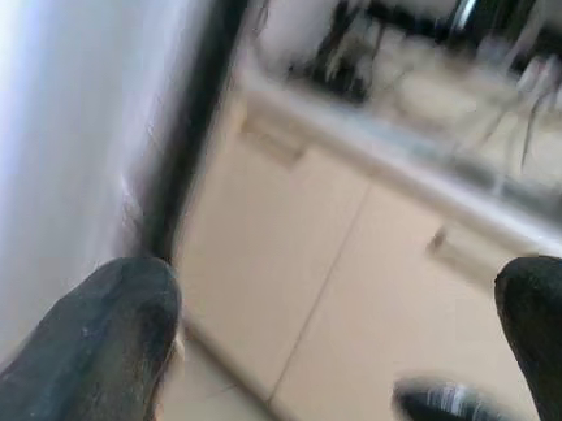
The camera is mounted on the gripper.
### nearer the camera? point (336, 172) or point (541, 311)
Point (541, 311).

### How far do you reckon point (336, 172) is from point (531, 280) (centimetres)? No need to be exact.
89cm.

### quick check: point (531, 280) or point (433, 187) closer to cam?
Point (531, 280).

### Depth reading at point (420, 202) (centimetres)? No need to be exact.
90cm.

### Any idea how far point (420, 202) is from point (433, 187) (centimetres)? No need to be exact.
3cm.

